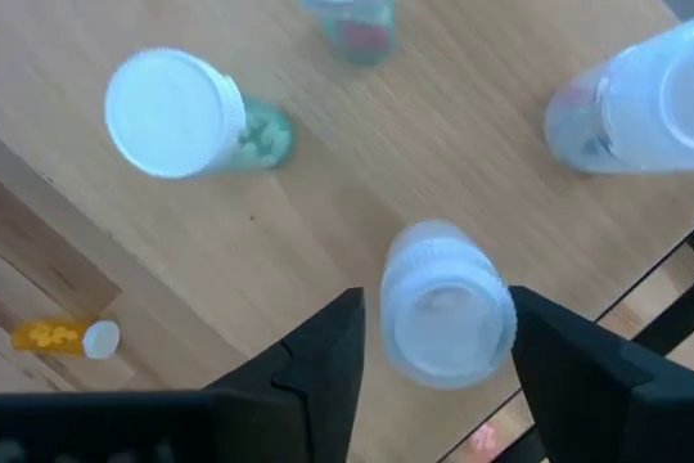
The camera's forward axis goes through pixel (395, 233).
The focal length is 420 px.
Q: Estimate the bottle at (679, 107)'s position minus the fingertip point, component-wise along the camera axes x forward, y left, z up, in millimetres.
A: (-21, -49, 45)
